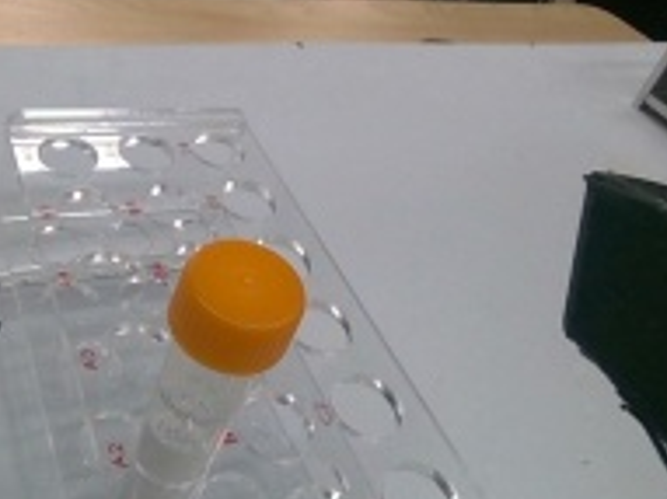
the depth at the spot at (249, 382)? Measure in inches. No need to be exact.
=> Approximately 5 inches.
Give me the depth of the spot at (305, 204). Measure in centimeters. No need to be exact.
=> Close to 35 centimeters.
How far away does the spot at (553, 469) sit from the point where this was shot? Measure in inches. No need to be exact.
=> Somewhere near 11 inches.
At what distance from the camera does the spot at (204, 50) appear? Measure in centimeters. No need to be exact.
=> Looks like 42 centimeters.
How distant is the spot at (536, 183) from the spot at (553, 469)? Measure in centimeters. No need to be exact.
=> I get 19 centimeters.
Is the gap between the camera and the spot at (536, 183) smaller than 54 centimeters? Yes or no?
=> Yes
